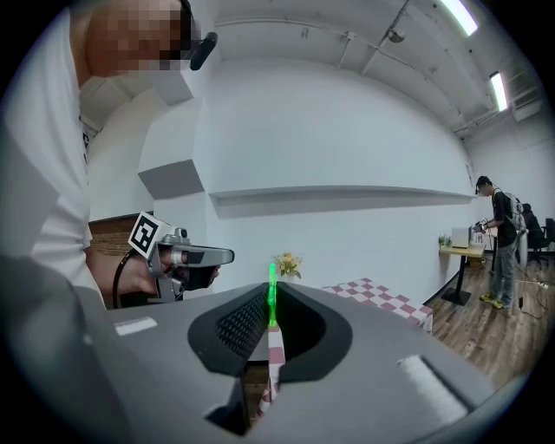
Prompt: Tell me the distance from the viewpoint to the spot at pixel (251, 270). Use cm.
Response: 88.5 cm.

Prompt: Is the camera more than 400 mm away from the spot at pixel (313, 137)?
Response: Yes.

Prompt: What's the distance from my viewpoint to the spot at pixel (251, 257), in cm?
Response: 89.1 cm.

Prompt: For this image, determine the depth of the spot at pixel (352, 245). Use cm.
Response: 93.8 cm.

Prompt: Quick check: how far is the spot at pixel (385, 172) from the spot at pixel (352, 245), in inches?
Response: 25.7 in.

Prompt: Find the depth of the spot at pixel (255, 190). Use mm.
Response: 792 mm.

